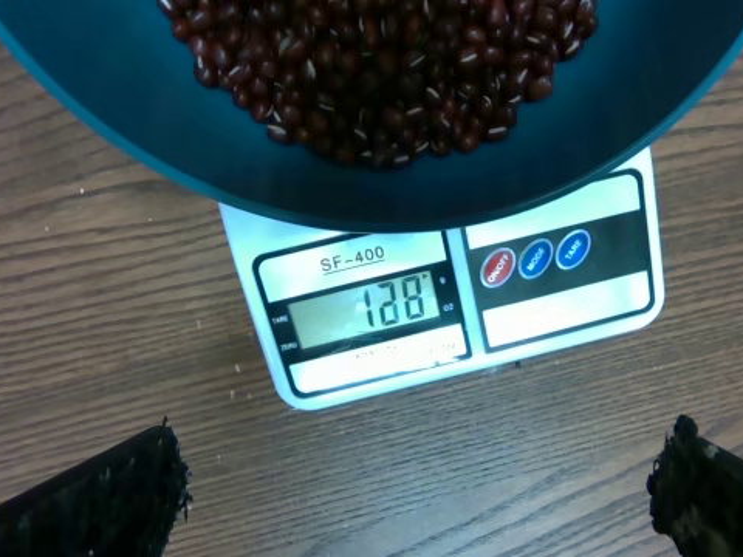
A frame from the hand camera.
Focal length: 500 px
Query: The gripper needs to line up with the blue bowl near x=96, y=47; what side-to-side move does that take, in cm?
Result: 7.2 centimeters to the left.
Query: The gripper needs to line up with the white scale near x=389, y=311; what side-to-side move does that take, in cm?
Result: 1.5 centimeters to the left.
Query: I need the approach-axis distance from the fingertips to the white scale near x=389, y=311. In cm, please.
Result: Around 8.9 centimeters.
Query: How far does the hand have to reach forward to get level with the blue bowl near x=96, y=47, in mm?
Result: Around 49 millimeters.
